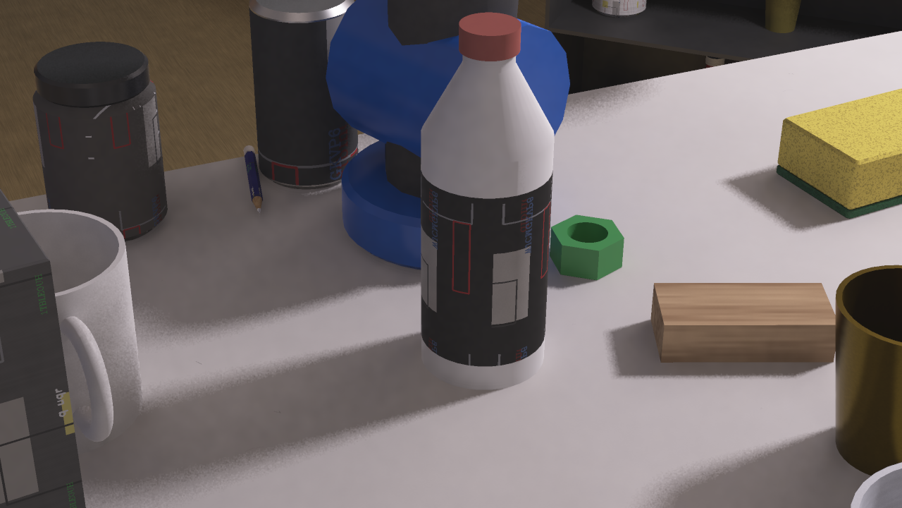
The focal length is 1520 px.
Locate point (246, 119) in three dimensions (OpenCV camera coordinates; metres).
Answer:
(-0.359, -0.237, 2.686)

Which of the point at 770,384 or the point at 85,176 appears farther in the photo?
the point at 85,176

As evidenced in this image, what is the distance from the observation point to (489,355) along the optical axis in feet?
2.598

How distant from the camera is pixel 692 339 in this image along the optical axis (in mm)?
819

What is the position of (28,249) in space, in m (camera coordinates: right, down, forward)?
(-0.148, -0.002, 0.536)

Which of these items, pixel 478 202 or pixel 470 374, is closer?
pixel 478 202

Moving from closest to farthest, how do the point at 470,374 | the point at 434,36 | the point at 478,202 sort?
1. the point at 478,202
2. the point at 470,374
3. the point at 434,36

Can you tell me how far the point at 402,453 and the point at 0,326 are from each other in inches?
10.65

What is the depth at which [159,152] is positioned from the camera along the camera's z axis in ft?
3.044

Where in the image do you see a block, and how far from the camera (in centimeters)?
(743, 322), 81.7 centimeters

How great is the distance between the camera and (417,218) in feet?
2.921

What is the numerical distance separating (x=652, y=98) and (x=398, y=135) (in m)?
0.296

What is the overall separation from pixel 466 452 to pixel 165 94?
2122 millimetres

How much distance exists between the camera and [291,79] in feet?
3.117

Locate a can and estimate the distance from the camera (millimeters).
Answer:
(298, 93), 954 millimeters

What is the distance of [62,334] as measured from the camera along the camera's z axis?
2.353ft

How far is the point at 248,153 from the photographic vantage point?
1022 millimetres

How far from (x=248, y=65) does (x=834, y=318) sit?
2185mm

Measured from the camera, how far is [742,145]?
3.459ft
